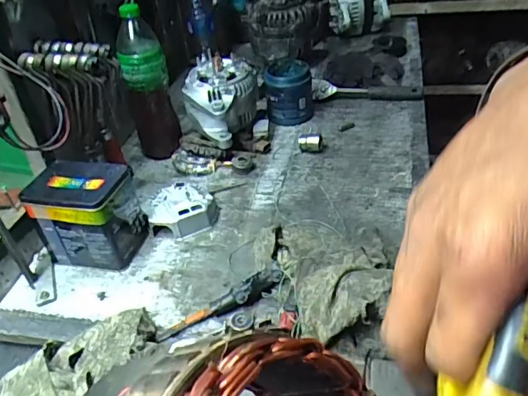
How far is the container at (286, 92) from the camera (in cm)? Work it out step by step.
Endpoints: (287, 58), (287, 126)
Actual size ≈ 13.6 cm
Size in pixels = 126 - 58 = 68 px
Focal length ≈ 490 px
Depth = focal length · actual size / size in pixels = 490 · 13.6 / 68 = 98.0 cm
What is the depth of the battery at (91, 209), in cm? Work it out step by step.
Endpoints: (28, 215), (146, 215)
Actual size ≈ 16.9 cm
Size in pixels = 146 - 28 = 118 px
Depth = focal length · actual size / size in pixels = 490 · 16.9 / 118 = 70.2 cm
